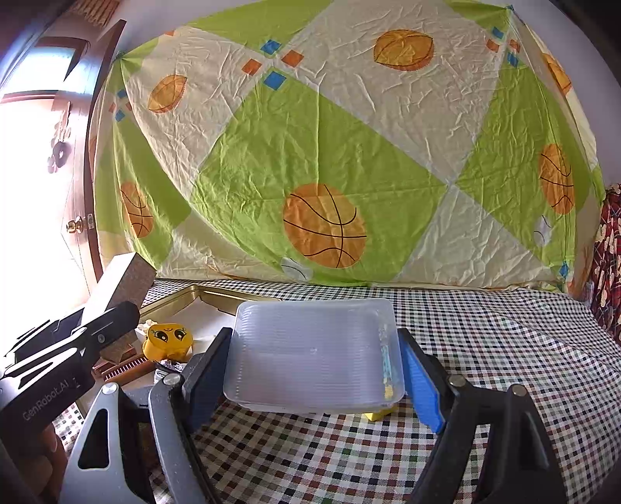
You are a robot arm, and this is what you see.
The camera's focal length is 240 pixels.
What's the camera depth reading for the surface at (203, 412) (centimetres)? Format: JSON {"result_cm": 6.9}
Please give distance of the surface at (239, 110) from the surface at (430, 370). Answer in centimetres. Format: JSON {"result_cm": 51.6}
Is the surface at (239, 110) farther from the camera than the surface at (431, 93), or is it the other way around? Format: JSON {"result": "surface at (239, 110)"}
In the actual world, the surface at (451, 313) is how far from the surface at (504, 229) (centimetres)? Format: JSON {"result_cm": 21.3}
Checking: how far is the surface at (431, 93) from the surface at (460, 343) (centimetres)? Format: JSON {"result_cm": 43.6}
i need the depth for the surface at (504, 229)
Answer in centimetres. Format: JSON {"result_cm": 35.6}
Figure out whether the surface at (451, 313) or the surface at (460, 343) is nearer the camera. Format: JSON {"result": "surface at (460, 343)"}
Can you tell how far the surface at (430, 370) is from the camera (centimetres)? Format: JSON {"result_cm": 7.4}
